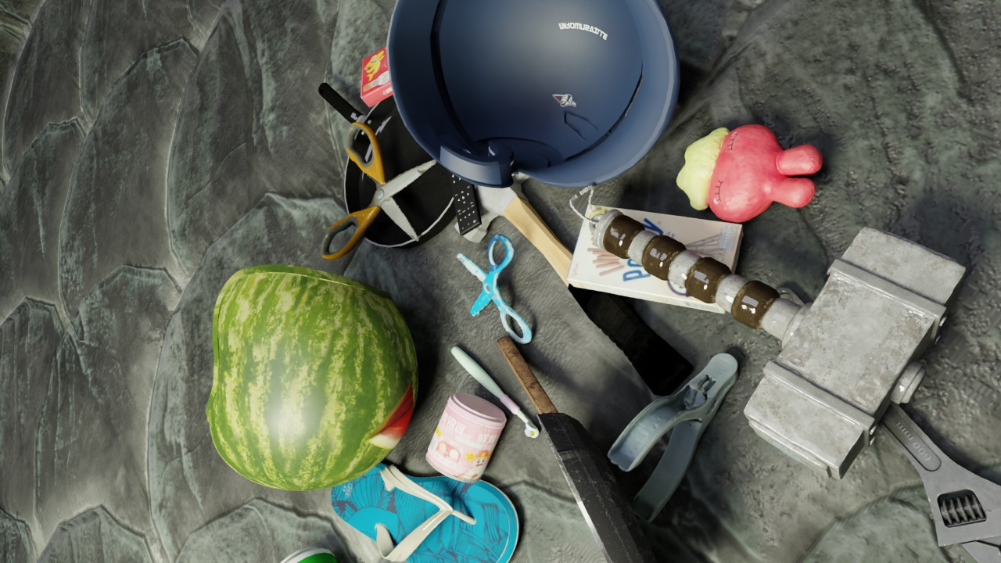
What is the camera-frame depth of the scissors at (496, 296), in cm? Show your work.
Edges: (494, 235), (521, 343)
Physical size across the view ~ 12.4 cm
Apparent size = sqrt((521 - 494)**2 + (343 - 235)**2) = 111 px
Focal length ~ 720 px
Distance = focal length * physical size / apparent size = 720 * 12.4 / 111 = 80.4 cm
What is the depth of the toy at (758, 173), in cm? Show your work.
Edges: (679, 172), (818, 171)
Physical size across the view ~ 12.7 cm
Apparent size = sqrt((818 - 679)**2 + (172 - 171)**2) = 139 px
Distance = focal length * physical size / apparent size = 720 * 12.7 / 139 = 65.8 cm
